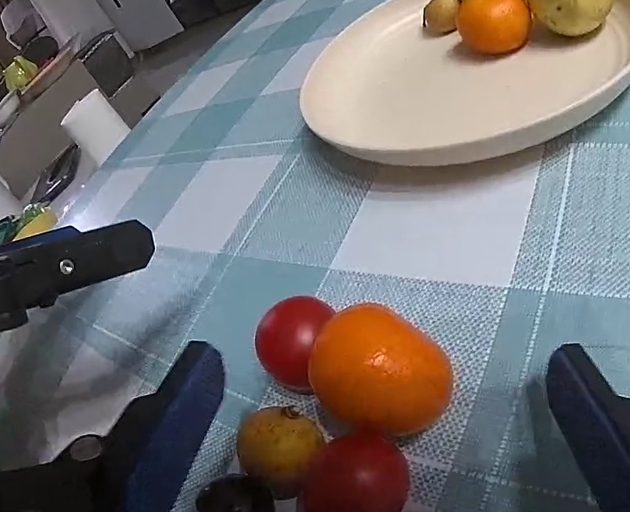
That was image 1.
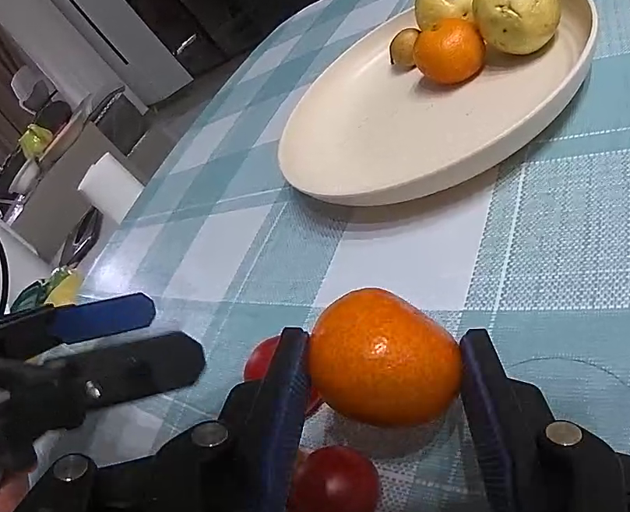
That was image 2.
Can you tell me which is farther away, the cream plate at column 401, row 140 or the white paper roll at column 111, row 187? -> The white paper roll.
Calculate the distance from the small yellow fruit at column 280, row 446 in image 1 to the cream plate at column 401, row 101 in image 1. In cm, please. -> 18.0 centimeters.
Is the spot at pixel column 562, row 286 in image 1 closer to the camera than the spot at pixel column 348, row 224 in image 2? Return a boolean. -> True
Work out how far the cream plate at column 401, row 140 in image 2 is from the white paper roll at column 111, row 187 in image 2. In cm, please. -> 50.7 centimeters.
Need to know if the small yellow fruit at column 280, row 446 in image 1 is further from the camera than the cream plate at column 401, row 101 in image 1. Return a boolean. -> False
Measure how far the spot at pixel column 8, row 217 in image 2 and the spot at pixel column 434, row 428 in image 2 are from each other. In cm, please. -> 127.9 centimeters.
